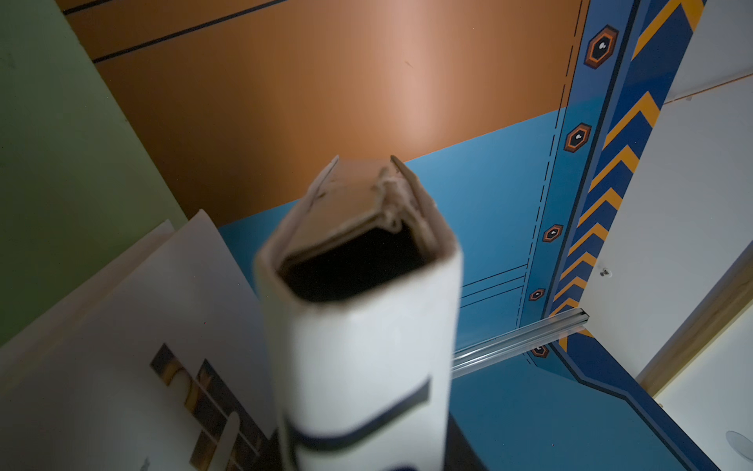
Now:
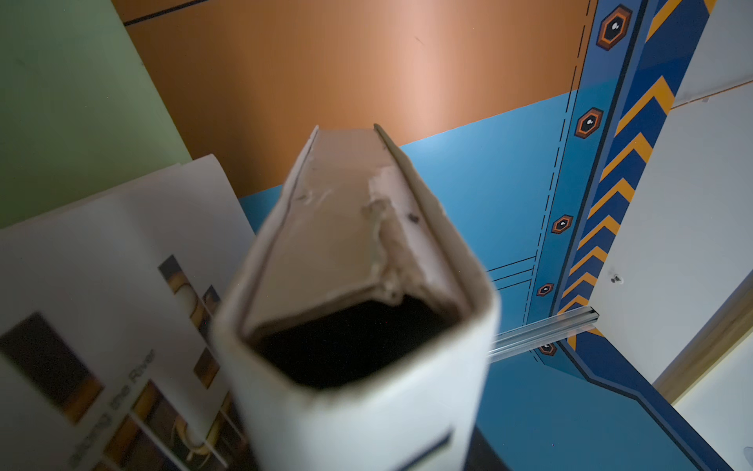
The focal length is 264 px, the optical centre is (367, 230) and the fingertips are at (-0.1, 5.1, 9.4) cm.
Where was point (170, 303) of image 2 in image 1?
[163, 398]
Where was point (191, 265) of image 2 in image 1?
[184, 348]
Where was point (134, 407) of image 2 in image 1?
out of view
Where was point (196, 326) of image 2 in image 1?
[191, 412]
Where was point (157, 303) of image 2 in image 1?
[151, 400]
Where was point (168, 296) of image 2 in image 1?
[161, 390]
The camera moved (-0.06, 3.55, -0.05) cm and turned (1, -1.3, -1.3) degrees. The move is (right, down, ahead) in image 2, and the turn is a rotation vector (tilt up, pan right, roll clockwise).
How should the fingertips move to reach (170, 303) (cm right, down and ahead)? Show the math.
Match in image 1: (163, 398)
Lens distortion: small
Without the rotation = (163, 398) rotated by (-1, 1.3, 1.3) degrees = (166, 397)
Parallax in y = 397 − 303 = 94 px
Pixels from centre = 397 − 230 = 167 px
Depth = (focal length × move down − pixels from centre × move ahead) ÷ parallax = (264 × 3.55 − 167 × (-0.05)) ÷ 94 = (937.2 − (-8.35)) ÷ 94 = 945.55 ÷ 94 = 10.1 cm
Right of the camera ≈ -7.5 cm
Down from the camera ≈ 2.6 cm
From the fingertips = (right, down, depth) − fingertips = (-7.5, 2.6, 10.1) − (-0.1, 5.1, 9.4) = (-7.4, -2.5, 0.7) cm
Between the fingers? no
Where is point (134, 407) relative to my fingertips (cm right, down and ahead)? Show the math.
Match in image 1: out of view, so can't triangulate
Estimated depth ≈ 8.3 cm
Right of the camera ≈ -7.3 cm
Down from the camera ≈ 5.2 cm
From the fingertips = (right, down, depth) − fingertips = (-7.3, 5.2, 8.3) − (-0.1, 5.1, 9.4) = (-7.2, 0.1, -1.1) cm
Between the fingers? no
